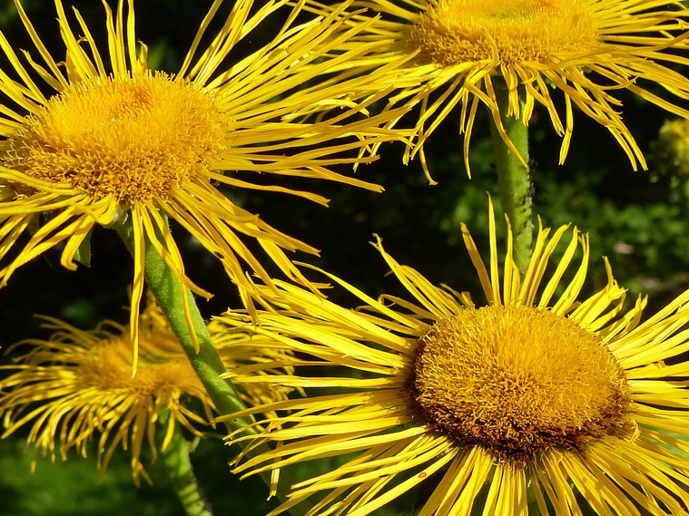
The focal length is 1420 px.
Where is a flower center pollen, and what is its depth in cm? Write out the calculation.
Location: (123, 138)
Opposite edges: (9, 150), (227, 127)
Apparent size = sqrt((227 - 9)^2 + (150 - 127)^2) = 219 px
Physical size ≈ 4.4 cm
Distance from the camera = focal length * physical size / apparent size = 1420 * 4.4 / 219 = 28.5 cm
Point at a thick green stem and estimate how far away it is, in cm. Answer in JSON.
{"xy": [222, 388], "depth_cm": 28.4}
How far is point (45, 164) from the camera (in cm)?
28.0
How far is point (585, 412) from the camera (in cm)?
29.1
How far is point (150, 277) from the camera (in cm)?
27.5
